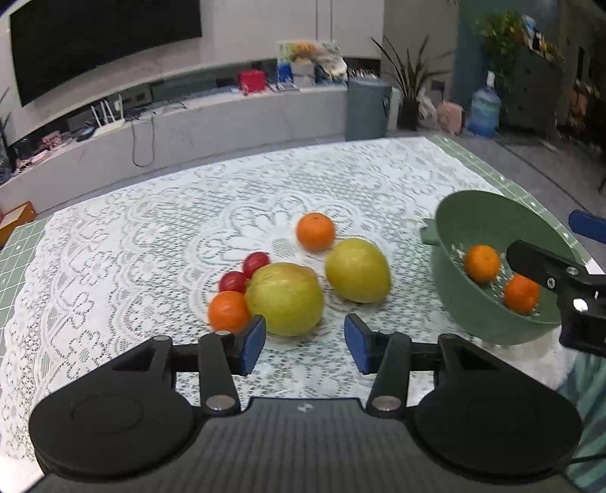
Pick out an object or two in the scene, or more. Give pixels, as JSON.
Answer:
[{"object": "teal sleeve", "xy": [591, 383]}, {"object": "green colander bowl", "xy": [451, 243]}, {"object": "green gridded mat", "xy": [15, 258]}, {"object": "white lace cloth", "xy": [152, 235]}]

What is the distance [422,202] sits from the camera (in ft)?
1.368

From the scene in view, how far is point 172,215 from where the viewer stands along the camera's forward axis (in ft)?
1.304

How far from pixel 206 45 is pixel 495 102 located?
7.131 feet

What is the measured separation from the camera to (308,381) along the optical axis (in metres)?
0.225

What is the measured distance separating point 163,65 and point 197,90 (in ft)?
0.951

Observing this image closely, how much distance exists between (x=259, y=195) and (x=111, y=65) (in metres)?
1.546

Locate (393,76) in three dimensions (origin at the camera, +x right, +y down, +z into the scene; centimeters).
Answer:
(62.9, -124.4, 163.7)

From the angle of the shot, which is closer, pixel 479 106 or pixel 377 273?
pixel 377 273

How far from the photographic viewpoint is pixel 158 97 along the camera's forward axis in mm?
1353

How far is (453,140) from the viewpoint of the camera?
5.749ft

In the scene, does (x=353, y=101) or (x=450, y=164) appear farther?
(x=353, y=101)

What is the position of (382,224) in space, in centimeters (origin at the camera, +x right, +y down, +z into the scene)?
(10.7, -3.9, 37.5)

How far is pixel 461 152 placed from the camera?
58.5 centimetres

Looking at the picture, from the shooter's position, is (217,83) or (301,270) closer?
(301,270)

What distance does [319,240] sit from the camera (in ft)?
1.049

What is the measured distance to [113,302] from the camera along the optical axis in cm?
27.9

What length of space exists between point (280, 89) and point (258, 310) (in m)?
1.549
